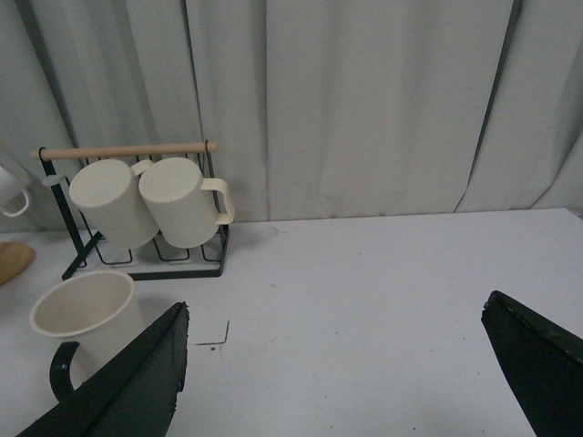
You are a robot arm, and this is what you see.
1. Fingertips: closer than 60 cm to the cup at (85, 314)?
Yep.
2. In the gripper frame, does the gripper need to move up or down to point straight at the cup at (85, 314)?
Down.
